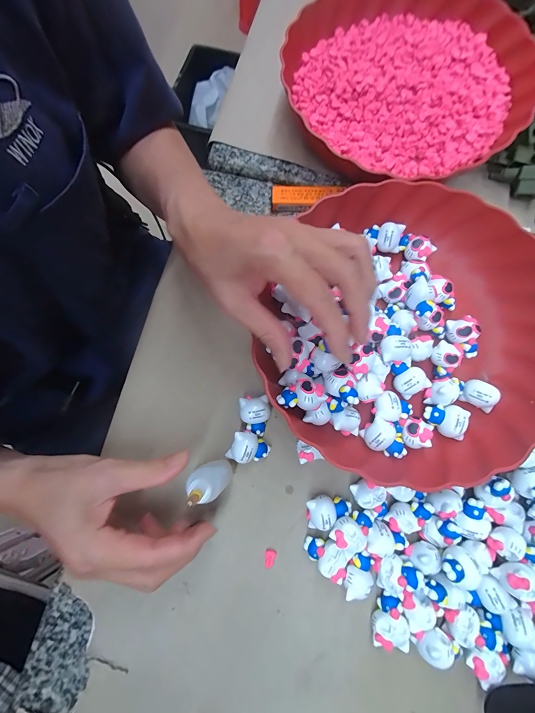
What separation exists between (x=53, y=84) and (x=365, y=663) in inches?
17.96

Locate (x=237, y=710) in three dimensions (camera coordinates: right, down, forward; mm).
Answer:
(-22, 259, 226)

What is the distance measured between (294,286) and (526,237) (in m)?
0.224

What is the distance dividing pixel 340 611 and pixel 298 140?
0.440 meters

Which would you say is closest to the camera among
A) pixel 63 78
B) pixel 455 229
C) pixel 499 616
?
pixel 63 78

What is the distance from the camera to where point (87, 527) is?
19.0 centimetres

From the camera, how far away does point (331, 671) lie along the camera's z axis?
0.768 ft

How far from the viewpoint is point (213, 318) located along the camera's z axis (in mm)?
299

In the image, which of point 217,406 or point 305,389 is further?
point 217,406

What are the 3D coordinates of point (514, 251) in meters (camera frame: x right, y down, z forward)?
(0.211, -0.090, 0.265)

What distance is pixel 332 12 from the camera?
329 millimetres

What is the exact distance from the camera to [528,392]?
0.247 m

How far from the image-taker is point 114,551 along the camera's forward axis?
186 mm

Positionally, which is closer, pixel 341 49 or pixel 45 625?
pixel 45 625

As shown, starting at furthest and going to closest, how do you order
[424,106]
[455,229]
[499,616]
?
1. [424,106]
2. [455,229]
3. [499,616]

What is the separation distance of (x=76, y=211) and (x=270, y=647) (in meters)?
0.361

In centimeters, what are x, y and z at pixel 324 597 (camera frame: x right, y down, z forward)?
(4.5, 19.1, 24.5)

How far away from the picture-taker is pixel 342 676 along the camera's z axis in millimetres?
233

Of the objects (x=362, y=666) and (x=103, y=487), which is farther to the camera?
(x=362, y=666)

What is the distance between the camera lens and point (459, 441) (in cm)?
25.3

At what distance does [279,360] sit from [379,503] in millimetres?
142

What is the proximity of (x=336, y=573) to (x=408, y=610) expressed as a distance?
5.8cm

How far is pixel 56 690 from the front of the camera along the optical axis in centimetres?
23.2
